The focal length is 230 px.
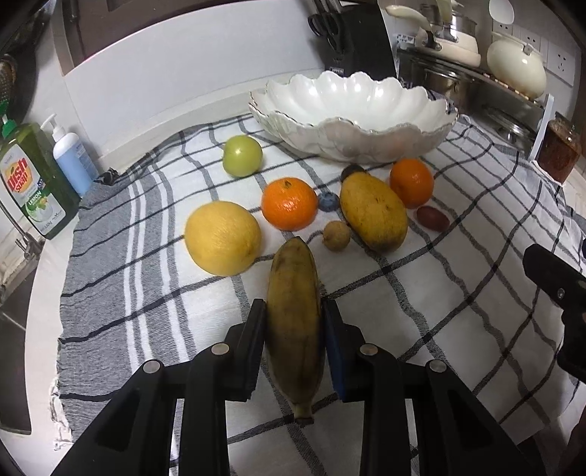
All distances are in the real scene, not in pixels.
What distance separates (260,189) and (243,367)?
204mm

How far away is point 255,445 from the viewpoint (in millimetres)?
97

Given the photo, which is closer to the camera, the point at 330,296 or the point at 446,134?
the point at 330,296

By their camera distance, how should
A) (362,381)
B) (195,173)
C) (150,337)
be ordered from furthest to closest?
(195,173), (150,337), (362,381)

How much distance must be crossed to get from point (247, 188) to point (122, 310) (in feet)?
0.599

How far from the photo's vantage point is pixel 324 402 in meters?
0.114

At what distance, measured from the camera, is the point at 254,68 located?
38.3 centimetres

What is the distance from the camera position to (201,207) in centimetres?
16.2

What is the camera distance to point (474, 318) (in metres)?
0.131

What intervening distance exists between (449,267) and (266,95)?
335mm

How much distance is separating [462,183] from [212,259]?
291 mm

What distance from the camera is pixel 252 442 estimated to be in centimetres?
9.9

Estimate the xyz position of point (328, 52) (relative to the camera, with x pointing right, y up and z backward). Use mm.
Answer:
(73, 384, -363)

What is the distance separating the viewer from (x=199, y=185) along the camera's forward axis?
10.48 inches

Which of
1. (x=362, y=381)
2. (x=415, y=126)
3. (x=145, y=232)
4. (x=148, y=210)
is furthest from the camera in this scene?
(x=148, y=210)

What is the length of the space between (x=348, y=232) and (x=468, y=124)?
0.427 metres

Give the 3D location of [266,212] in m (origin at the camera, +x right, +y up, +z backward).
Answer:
(-0.022, 0.021, -0.190)

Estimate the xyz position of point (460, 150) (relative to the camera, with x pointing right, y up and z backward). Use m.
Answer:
(0.268, 0.145, -0.284)

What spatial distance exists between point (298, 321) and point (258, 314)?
1.8 cm

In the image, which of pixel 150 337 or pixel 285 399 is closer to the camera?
pixel 285 399

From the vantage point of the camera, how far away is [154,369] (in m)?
0.058

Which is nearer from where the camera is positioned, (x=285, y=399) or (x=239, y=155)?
(x=285, y=399)

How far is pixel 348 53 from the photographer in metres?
0.331
